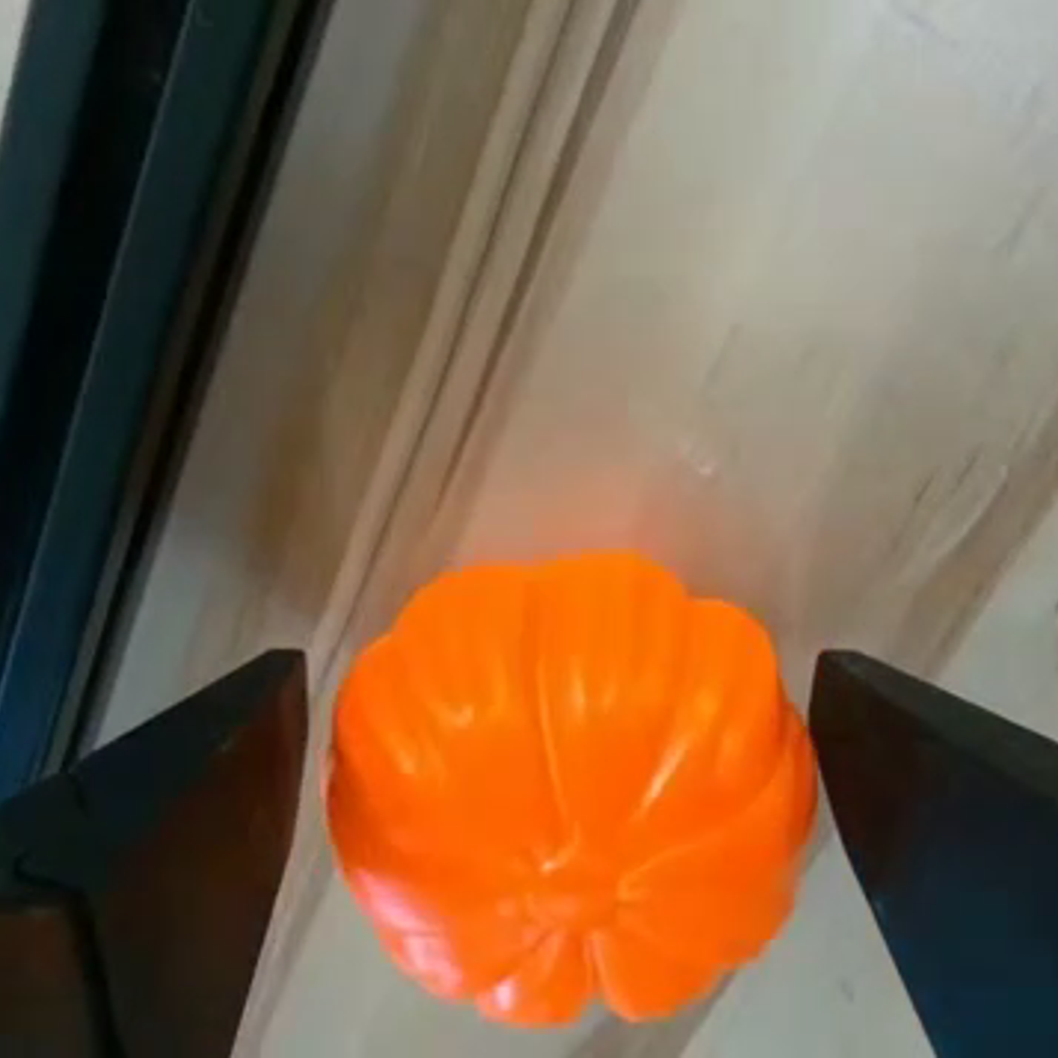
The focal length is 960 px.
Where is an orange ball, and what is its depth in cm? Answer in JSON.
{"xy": [570, 777], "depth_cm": 9.2}
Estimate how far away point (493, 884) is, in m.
0.092
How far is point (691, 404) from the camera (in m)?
0.106
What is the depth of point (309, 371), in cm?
10.7
